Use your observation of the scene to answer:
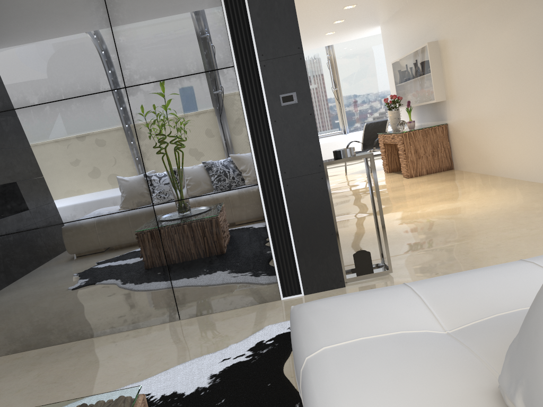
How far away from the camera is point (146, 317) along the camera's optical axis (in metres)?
3.21

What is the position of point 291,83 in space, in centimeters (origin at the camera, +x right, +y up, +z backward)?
(13, 77, -304)

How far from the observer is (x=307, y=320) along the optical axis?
5.35 feet

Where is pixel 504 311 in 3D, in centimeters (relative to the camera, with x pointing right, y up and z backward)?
(70, -33, -142)

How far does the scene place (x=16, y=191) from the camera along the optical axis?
306cm

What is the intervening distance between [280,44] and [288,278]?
155cm

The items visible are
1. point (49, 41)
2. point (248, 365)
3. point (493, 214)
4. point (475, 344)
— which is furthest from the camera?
point (493, 214)

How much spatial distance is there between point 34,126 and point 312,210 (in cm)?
187

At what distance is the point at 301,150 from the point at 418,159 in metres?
4.97

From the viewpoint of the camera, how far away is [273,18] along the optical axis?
2.98 m

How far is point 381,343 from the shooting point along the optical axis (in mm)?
1346

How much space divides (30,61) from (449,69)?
19.6ft

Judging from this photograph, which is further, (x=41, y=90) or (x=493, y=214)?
(x=493, y=214)

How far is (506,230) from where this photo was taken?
150 inches

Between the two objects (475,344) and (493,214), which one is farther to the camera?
(493,214)

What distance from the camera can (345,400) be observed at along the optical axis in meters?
1.11

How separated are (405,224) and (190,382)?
2.99 meters

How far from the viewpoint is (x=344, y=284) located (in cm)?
324

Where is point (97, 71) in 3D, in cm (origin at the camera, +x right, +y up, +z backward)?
(-110, 84, -298)

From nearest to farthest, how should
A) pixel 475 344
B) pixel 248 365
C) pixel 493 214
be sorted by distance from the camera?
pixel 475 344
pixel 248 365
pixel 493 214

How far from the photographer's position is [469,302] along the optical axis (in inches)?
59.4

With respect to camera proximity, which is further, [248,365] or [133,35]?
[133,35]

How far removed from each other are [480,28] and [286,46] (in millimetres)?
4088
